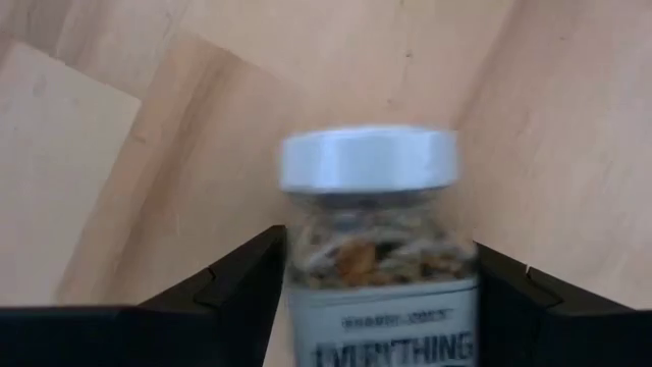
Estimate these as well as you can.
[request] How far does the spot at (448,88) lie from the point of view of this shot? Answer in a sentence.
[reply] The image puts the spot at (448,88) at a depth of 0.110 m.
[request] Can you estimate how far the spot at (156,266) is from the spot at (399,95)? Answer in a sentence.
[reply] As the crow flies, the spot at (399,95) to the spot at (156,266) is 0.098 m.
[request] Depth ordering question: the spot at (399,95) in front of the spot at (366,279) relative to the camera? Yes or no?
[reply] No.
